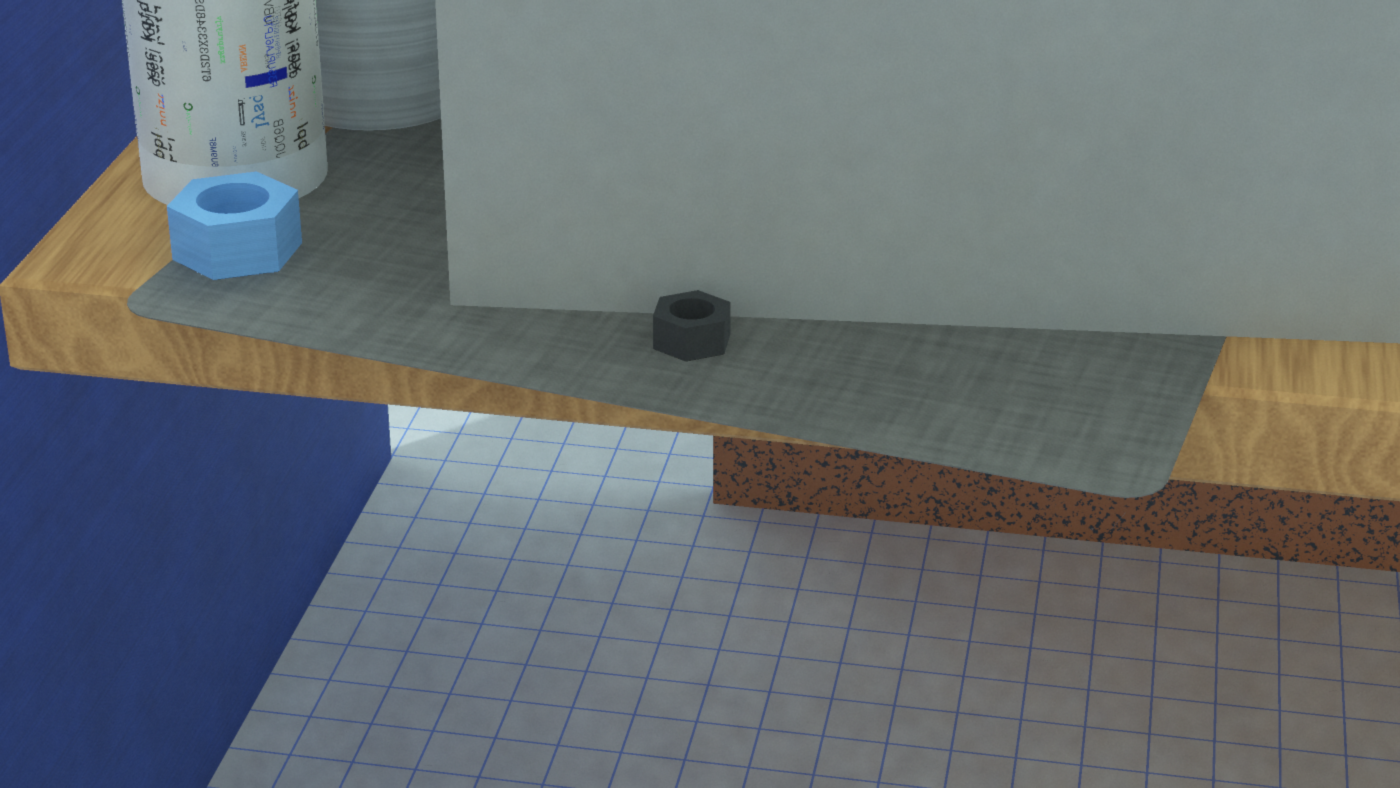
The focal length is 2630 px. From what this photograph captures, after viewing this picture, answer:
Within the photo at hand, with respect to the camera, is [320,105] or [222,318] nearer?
[222,318]

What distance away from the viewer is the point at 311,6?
2.520 ft

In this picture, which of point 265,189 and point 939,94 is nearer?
point 939,94

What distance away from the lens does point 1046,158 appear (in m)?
0.69

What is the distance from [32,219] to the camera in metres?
1.46

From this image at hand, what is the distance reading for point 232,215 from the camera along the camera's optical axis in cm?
73.4

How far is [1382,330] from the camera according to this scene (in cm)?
70.5

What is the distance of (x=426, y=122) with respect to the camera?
0.83 m

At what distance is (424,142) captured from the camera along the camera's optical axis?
2.689 feet

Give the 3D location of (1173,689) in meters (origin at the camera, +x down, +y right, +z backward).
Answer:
(0.217, 0.348, -1.936)

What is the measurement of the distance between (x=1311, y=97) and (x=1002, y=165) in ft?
0.26

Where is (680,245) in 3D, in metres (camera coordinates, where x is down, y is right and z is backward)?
(-0.040, -0.005, -0.709)

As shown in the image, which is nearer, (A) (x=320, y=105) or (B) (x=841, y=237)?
(B) (x=841, y=237)

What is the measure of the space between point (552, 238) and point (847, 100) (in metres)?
0.09

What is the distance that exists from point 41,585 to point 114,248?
0.80 m

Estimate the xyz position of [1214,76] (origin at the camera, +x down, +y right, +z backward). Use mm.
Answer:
(-81, 132, -673)

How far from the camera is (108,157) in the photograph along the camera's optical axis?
1.55 meters

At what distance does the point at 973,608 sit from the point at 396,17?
1291 millimetres

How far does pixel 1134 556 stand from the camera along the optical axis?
2093mm

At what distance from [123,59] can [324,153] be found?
0.81 meters

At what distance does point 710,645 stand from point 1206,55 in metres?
1.35
